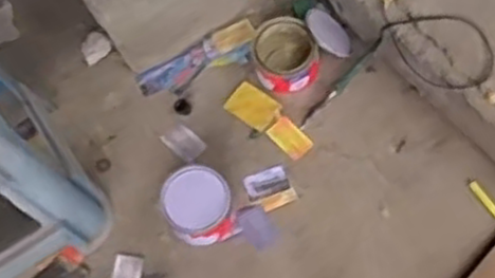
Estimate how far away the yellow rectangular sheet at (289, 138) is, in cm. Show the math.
Edges: (273, 123), (306, 154)
Physical size ≈ 9.2 cm
Size in pixels = sqrt((306 - 273)^2 + (154 - 123)^2) = 45 px
Focal length ≈ 790 px
Distance = focal length * physical size / size in pixels = 790 * 9.2 / 45 = 161.5 cm
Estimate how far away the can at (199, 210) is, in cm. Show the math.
Edges: (198, 164), (198, 246)
Physical size ≈ 15.5 cm
Size in pixels = 246 - 164 = 82 px
Distance = focal length * physical size / size in pixels = 790 * 15.5 / 82 = 149.3 cm
